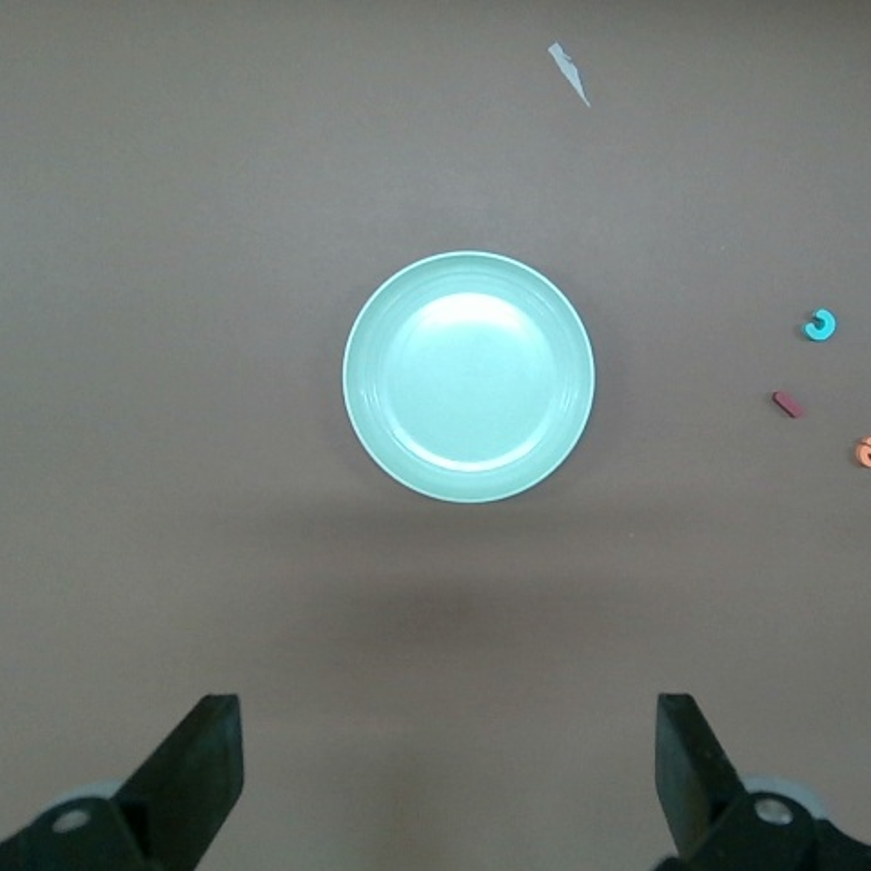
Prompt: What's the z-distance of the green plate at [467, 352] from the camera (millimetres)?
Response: The green plate at [467, 352] sits about 569 millimetres away.

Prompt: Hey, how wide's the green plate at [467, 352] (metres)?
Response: That'd be about 0.20 metres.

